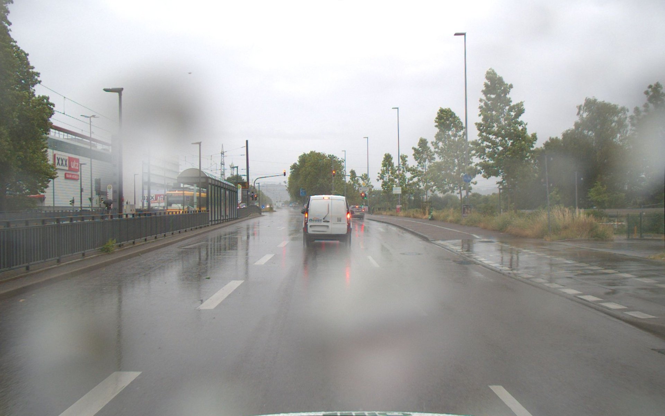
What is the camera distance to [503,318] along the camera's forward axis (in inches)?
310

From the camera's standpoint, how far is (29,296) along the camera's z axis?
8977mm

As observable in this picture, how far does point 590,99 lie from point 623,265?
69.4 m

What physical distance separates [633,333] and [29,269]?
33.9ft

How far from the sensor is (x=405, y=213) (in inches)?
2464

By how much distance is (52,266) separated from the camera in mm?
11646

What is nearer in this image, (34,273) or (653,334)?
(653,334)

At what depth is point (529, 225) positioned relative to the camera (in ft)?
80.8

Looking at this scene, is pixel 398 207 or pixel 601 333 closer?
pixel 601 333

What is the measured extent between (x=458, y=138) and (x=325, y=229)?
2734cm

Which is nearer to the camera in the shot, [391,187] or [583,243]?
[583,243]

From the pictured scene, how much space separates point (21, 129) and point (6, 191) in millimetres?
25211

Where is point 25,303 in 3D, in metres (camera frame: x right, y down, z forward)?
(-4.73, 1.43, 8.47)

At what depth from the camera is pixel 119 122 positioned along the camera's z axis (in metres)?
17.0

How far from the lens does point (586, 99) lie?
246ft

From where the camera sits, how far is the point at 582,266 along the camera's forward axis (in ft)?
43.8

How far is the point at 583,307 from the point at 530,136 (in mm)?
23469

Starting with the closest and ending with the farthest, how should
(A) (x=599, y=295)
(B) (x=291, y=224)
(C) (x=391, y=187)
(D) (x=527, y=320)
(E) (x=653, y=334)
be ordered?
(E) (x=653, y=334) < (D) (x=527, y=320) < (A) (x=599, y=295) < (B) (x=291, y=224) < (C) (x=391, y=187)

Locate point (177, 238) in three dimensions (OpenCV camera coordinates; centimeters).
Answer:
(-640, 128, 2236)

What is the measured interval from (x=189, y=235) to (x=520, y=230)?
1429cm

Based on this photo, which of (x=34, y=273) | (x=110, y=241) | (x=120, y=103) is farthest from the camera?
(x=120, y=103)

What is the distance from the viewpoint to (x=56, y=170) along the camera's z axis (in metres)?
73.4

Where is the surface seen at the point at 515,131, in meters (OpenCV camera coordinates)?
(9.65, -3.79, 30.42)
